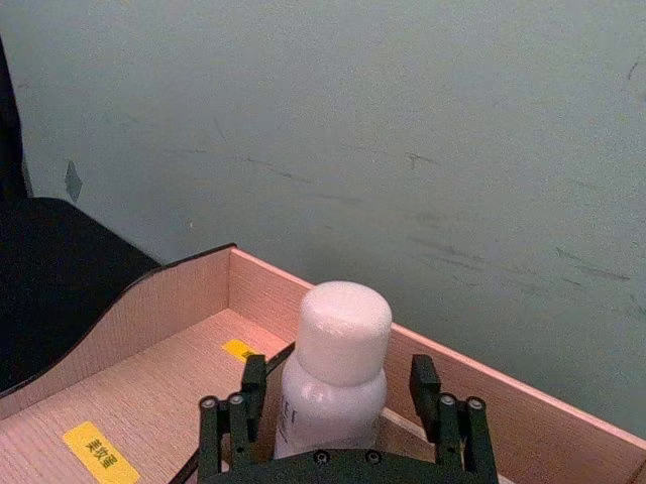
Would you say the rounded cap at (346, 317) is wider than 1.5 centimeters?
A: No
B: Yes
B
